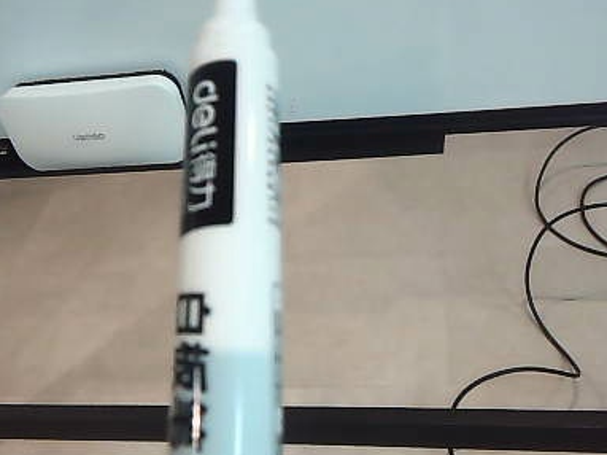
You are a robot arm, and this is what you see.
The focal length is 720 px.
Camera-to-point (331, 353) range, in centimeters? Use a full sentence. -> The z-distance from the camera to point (331, 353) is 121 centimetres.
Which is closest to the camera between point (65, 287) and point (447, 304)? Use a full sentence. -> Of point (65, 287) and point (447, 304), nearest the camera position is point (447, 304).
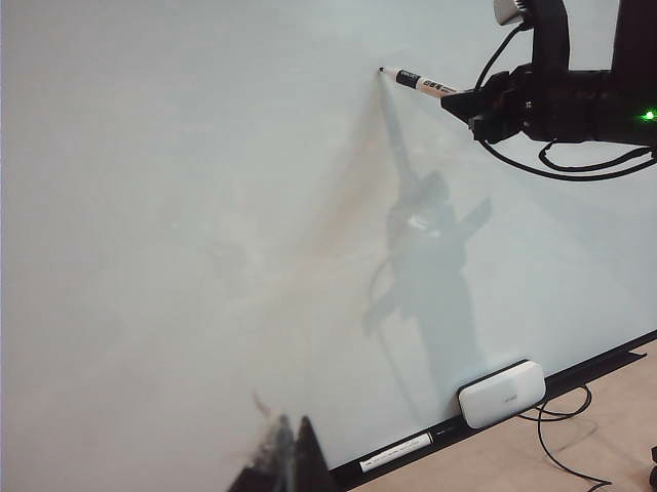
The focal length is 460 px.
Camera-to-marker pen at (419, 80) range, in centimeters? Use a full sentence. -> The z-distance from the camera to the marker pen at (419, 80) is 52 centimetres.
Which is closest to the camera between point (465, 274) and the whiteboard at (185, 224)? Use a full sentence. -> Of point (465, 274) and the whiteboard at (185, 224), nearest the camera position is the whiteboard at (185, 224).
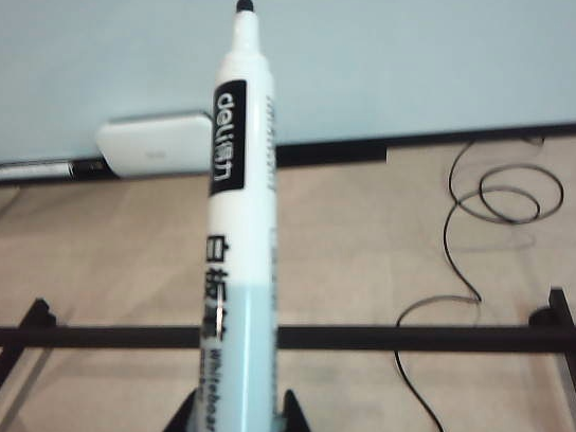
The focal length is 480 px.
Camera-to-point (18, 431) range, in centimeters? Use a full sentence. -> The z-distance from the camera to point (18, 431) is 109 centimetres.
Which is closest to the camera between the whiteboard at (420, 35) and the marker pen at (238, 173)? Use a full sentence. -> Of the whiteboard at (420, 35) and the marker pen at (238, 173), nearest the camera position is the marker pen.
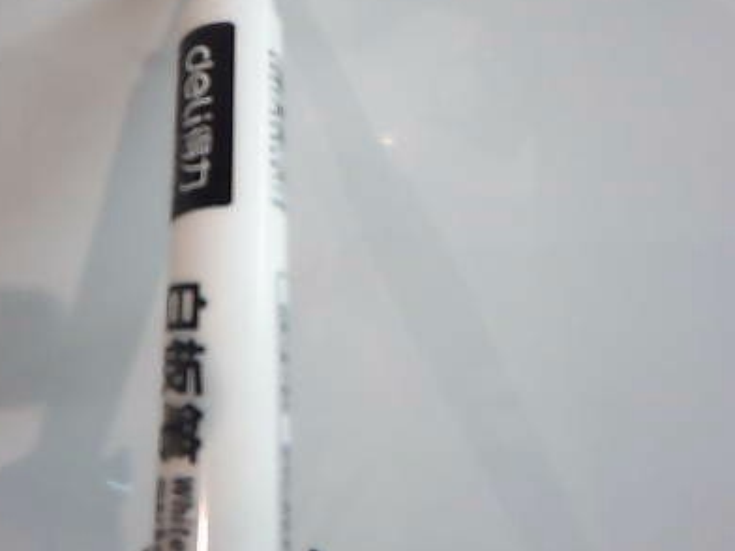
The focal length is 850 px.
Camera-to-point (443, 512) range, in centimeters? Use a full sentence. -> The z-distance from the camera to point (443, 512) is 22 centimetres.
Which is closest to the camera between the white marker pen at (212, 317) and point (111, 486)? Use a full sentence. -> Of the white marker pen at (212, 317) and point (111, 486), nearest the camera position is the white marker pen at (212, 317).
